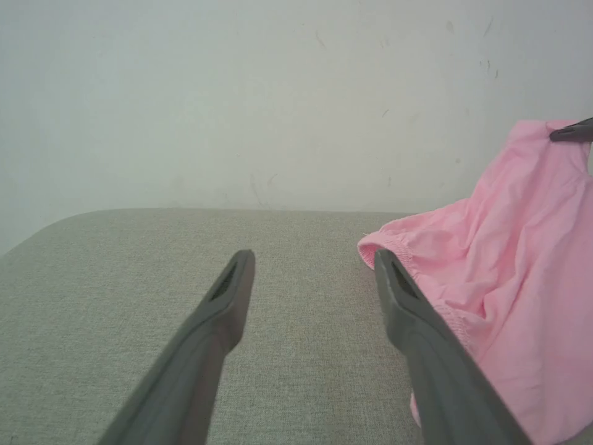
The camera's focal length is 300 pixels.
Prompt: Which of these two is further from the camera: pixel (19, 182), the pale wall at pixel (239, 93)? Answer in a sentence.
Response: Looking at pixel (19, 182) and the pale wall at pixel (239, 93), the one further back is pixel (19, 182).

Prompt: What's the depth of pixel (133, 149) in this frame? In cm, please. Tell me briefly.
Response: In camera coordinates, pixel (133, 149) has a depth of 59 cm.

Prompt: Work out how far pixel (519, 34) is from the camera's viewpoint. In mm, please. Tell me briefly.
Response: The distance between the lens and pixel (519, 34) is 451 mm.

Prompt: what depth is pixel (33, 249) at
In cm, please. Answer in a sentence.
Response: In this image, the depth of pixel (33, 249) is roughly 39 cm.

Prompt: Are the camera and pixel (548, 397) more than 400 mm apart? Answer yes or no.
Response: No

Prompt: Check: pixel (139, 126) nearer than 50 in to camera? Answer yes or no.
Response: Yes

